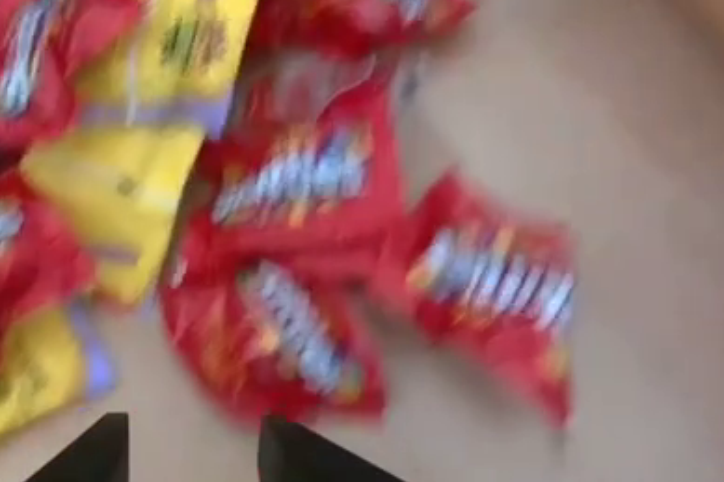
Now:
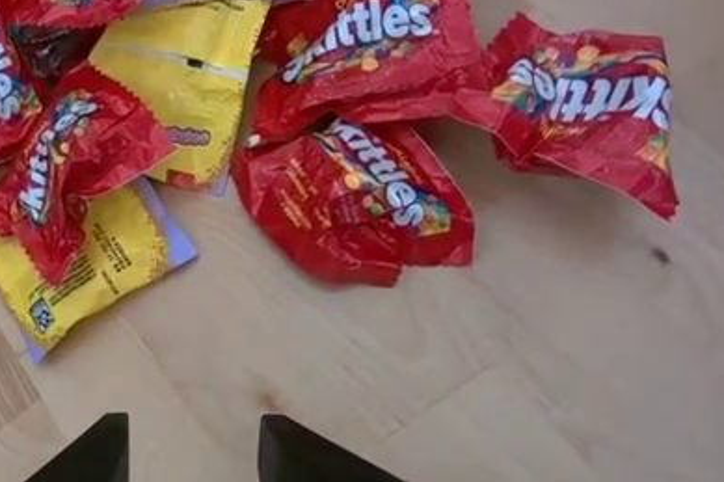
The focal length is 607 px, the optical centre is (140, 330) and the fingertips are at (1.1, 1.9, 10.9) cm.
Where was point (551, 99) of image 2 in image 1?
[464, 287]
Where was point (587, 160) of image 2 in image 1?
[494, 355]
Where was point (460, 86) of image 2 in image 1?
[383, 251]
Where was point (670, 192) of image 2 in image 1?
[566, 401]
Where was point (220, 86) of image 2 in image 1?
[150, 212]
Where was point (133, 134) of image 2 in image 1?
[56, 259]
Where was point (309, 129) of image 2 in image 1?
[236, 270]
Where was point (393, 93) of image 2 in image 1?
[319, 248]
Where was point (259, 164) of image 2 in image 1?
[183, 302]
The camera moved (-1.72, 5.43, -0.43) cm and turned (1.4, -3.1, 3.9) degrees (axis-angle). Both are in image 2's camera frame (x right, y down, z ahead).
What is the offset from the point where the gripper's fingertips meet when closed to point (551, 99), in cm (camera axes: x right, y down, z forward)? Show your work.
In image 1: (464, 287)
Lens distortion: small
Corrected for the turn = (464, 287) rotated by (-1.4, 3.1, -3.9) degrees = (503, 277)
Shift in y = 277 - 99 = 178 px
Pixels from centre = 277 - 330 = -53 px
Depth = (focal length · move down - pixels from centre · move ahead) / shift = (607 · 5.43 - (-53) · (-0.43)) / 178 = (3296.01 - 22.79) / 178 = 3273.22 / 178 = 18.4 cm
Right of the camera ≈ 12.6 cm
Down from the camera ≈ -7.1 cm
Offset = (right, down, depth) - fingertips = (12.6, -7.1, 18.4) - (1.1, 1.9, 10.9) = (11.5, -9.0, 7.5) cm
Would the fingertips close on that exact spot? no
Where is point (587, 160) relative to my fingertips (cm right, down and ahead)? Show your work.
In image 1: (494, 355)
Lens distortion: small
Corrected for the turn = (494, 355) rotated by (-1.4, 3.1, -3.9) degrees = (541, 345)
Shift in y = 345 - 160 = 185 px
Pixels from centre = 345 - 330 = 15 px
Depth = (focal length · move down - pixels from centre · move ahead) / shift = (607 · 5.43 - 15 · (-0.43)) / 185 = (3296.01 - (-6.45)) / 185 = 3302.46 / 185 = 17.9 cm
Right of the camera ≈ 13.4 cm
Down from the camera ≈ -5.1 cm
Offset = (right, down, depth) - fingertips = (13.4, -5.1, 17.9) - (1.1, 1.9, 10.9) = (12.3, -7.0, 7.0) cm
Would the fingertips close on that exact spot? no
